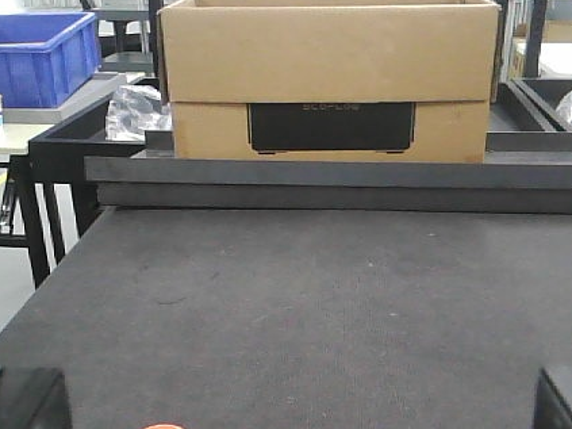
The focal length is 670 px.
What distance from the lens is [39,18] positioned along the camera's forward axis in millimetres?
1821

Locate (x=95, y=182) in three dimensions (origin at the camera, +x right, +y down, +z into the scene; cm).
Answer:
(-27.2, -4.6, 95.8)

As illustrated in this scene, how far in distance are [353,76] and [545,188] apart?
315 millimetres

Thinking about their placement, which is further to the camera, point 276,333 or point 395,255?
point 395,255

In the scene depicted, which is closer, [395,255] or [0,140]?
[395,255]

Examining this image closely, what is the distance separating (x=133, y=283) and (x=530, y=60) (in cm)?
124.3

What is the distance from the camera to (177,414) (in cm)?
57.9

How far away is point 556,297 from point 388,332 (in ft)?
0.69

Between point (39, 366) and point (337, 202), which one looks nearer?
point (39, 366)

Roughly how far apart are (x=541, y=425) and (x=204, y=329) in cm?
62.0

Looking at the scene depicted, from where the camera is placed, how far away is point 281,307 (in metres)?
0.74

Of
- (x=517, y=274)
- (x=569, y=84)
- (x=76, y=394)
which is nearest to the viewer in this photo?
(x=76, y=394)

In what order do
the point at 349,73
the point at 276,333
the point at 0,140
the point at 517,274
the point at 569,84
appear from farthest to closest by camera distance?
1. the point at 569,84
2. the point at 0,140
3. the point at 349,73
4. the point at 517,274
5. the point at 276,333

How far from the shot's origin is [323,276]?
2.609 feet

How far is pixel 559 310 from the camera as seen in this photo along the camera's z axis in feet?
2.37

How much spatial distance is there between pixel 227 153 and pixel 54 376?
0.84 m

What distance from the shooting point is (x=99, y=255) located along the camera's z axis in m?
0.86

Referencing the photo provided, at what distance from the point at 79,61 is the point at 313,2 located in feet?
2.87

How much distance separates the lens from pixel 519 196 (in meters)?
0.95

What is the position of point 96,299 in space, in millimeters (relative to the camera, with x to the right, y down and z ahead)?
(-216, 97, 767)

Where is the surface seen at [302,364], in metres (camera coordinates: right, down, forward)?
(0.016, 0.145, 0.642)

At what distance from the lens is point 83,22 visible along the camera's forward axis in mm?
1751

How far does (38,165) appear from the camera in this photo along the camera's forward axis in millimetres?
1341
